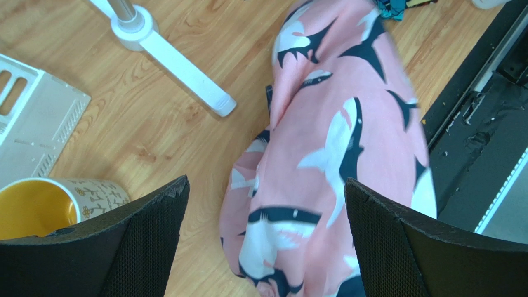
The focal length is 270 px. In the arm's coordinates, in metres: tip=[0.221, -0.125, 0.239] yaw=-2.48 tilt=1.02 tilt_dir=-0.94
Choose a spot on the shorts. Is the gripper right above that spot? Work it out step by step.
Shorts: at (335, 142)
Spot straight below the gripper: (262, 187)
Gap right in the picture ≈ 0.066 m
Gap up in the picture ≈ 0.041 m
Picture right, in the arm's axes = (cos(yaw), sin(yaw)) = (cos(-2.48), sin(-2.48)) = (-0.789, -0.614)
Picture up, in the arm's axes = (-sin(yaw), cos(yaw)) = (0.614, -0.789)
Move = gap right · picture right + gap up · picture up = 0.066 · (-0.789, -0.614) + 0.041 · (0.614, -0.789) = (-0.027, -0.073) m
New position = tip + move = (0.221, -0.125) + (-0.027, -0.073) = (0.194, -0.198) m
Length of the move = √((-0.027)² + (-0.073)²) = 0.078 m
Lined up (within 0.02 m)? 0.078 ≥ 0.02, so no
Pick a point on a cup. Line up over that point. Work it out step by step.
Cup: at (59, 203)
Spot straight below the gripper: (262, 187)
Gap right in the picture ≈ -0.248 m
Gap up in the picture ≈ -0.021 m
Picture right, in the arm's axes = (cos(yaw), sin(yaw)) = (cos(-2.48), sin(-2.48)) = (-0.789, -0.614)
Picture up, in the arm's axes = (-sin(yaw), cos(yaw)) = (0.614, -0.789)
Move = gap right · picture right + gap up · picture up = -0.248 · (-0.789, -0.614) + (-0.021) · (0.614, -0.789) = (0.183, 0.169) m
New position = tip + move = (0.221, -0.125) + (0.183, 0.169) = (0.404, 0.044) m
Length of the move = √(0.183² + 0.169²) = 0.249 m
Lined up before moving (within 0.02 m)? 0.249 ≥ 0.02, so no
